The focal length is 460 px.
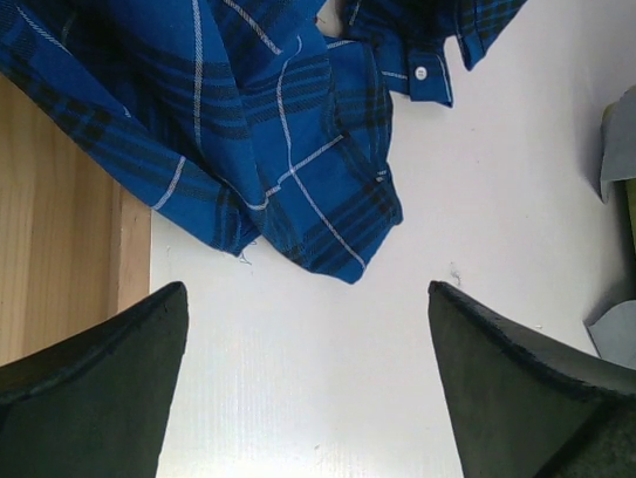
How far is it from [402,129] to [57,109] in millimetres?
304

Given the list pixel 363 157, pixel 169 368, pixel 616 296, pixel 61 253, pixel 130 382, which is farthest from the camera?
pixel 616 296

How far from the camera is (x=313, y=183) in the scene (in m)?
0.35

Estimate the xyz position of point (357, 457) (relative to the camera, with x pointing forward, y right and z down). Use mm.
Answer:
(336, 29, 161)

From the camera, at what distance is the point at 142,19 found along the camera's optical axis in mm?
195

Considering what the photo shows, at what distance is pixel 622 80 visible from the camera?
0.65 meters

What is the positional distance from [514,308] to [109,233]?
370 millimetres

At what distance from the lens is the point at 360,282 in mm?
365

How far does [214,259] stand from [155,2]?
0.546ft

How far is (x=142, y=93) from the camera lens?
24.6cm

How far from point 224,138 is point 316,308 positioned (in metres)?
0.15

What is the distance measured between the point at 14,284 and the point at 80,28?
0.477 ft

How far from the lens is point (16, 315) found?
248 millimetres

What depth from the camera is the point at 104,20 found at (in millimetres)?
212

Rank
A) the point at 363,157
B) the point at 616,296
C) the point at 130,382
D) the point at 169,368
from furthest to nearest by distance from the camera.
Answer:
the point at 616,296
the point at 363,157
the point at 169,368
the point at 130,382

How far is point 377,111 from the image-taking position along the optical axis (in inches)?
14.84

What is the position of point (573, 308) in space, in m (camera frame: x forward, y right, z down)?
(0.493, 0.277, 0.076)

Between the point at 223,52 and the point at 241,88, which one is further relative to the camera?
the point at 241,88

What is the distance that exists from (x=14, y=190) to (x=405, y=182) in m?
0.30

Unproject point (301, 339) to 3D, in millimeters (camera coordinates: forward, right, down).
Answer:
(331, -12, 73)

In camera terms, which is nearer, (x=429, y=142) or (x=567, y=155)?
(x=429, y=142)

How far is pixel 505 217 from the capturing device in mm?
467
